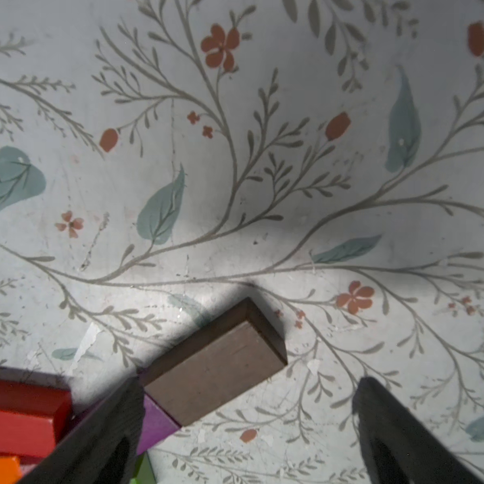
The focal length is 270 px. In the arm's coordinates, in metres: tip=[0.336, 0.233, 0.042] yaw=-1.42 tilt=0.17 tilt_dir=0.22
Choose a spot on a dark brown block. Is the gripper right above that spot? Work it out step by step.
Dark brown block: at (234, 351)
Spot straight below the gripper: (257, 352)
Gap right in the image ≈ -0.009 m
Gap up in the image ≈ 0.000 m
Image right, in the arm's axes = (cos(yaw), sin(yaw)) = (cos(-1.42), sin(-1.42)) = (0.150, -0.989)
Image up, in the arm's axes = (-sin(yaw), cos(yaw)) = (0.989, 0.150)
Move = gap right · image right + gap up · image up = -0.009 · (0.150, -0.989) + 0.000 · (0.989, 0.150) = (-0.001, 0.009) m
Target = tip + move = (0.336, 0.233) + (-0.001, 0.009) = (0.335, 0.242) m
Distance to move = √((-0.001)² + 0.009²) = 0.009 m
Lined up (within 0.02 m)? 0.009 < 0.02, so yes
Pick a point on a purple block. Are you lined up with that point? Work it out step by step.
Purple block: at (159, 426)
Spot straight below the gripper: (257, 352)
Gap right in the image ≈ -0.046 m
Gap up in the image ≈ -0.042 m
Image right, in the arm's axes = (cos(yaw), sin(yaw)) = (cos(-1.42), sin(-1.42)) = (0.150, -0.989)
Image up, in the arm's axes = (-sin(yaw), cos(yaw)) = (0.989, 0.150)
Move = gap right · image right + gap up · image up = -0.046 · (0.150, -0.989) + (-0.042) · (0.989, 0.150) = (-0.048, 0.039) m
Target = tip + move = (0.336, 0.233) + (-0.048, 0.039) = (0.288, 0.272) m
Distance to move = √((-0.048)² + 0.039²) = 0.062 m
Lined up (within 0.02 m)? 0.062 ≥ 0.02, so no
